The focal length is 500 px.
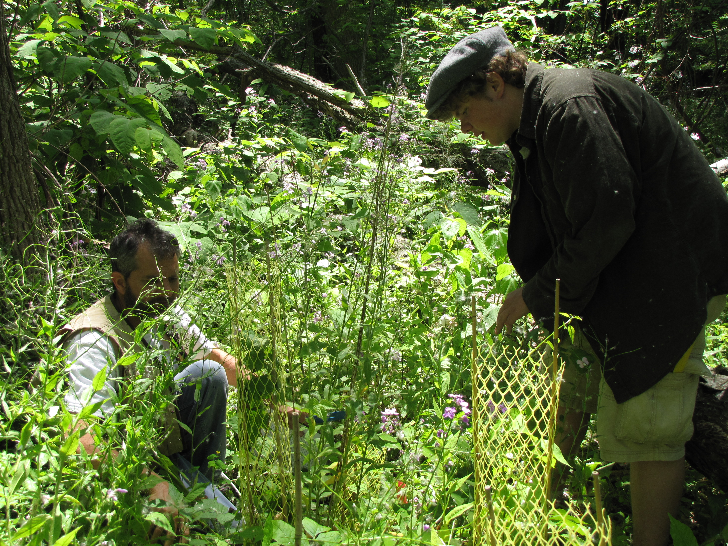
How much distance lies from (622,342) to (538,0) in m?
6.65

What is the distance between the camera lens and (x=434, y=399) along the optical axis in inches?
72.7

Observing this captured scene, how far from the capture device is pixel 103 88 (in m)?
2.88

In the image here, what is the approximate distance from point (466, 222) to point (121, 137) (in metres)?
1.78

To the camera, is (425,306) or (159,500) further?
(425,306)

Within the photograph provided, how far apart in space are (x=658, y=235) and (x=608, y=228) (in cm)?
22

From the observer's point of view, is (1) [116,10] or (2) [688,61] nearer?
(1) [116,10]

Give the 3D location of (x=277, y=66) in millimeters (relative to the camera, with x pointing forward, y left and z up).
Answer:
(6105, 1062, 2551)

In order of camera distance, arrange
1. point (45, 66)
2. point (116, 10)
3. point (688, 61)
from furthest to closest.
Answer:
1. point (688, 61)
2. point (116, 10)
3. point (45, 66)

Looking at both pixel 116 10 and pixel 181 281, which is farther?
pixel 116 10

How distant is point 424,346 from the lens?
1.94 meters

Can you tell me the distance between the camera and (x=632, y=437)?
1.65 meters

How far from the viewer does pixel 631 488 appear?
1.72m

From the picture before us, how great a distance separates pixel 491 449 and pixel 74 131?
270cm

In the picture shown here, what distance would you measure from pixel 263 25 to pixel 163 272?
8.64 meters

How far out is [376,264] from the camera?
2.15 meters

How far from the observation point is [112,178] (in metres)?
2.84

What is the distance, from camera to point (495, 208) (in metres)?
3.40

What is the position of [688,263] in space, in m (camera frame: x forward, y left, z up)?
(1.54, -1.01, 0.03)

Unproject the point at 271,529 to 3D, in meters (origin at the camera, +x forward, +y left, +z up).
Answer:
(1.12, 0.21, -0.58)

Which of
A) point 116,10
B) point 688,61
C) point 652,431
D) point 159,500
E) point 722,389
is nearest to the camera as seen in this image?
point 159,500

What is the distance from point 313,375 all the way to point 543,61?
19.0 feet

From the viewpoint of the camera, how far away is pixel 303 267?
2.04 m
